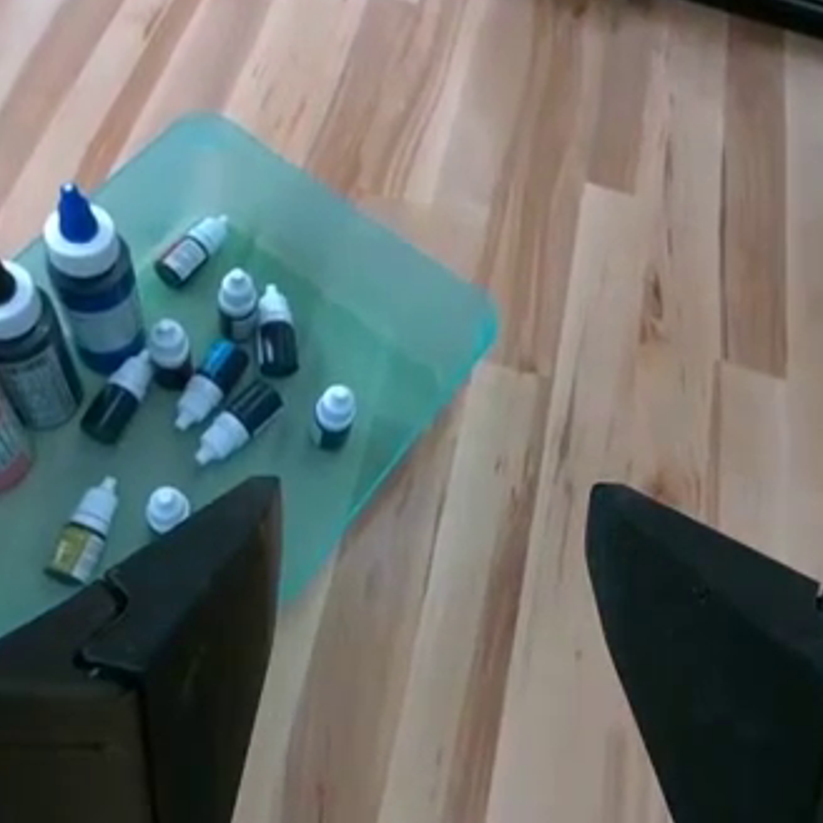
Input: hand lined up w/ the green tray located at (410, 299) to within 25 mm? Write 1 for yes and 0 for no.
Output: 0
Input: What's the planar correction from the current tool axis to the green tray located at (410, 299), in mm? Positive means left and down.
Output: (-6, 46)
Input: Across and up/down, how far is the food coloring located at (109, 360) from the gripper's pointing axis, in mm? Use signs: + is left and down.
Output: (137, 65)
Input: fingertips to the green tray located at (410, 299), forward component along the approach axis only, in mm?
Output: 306
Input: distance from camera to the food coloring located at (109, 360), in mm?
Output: 383
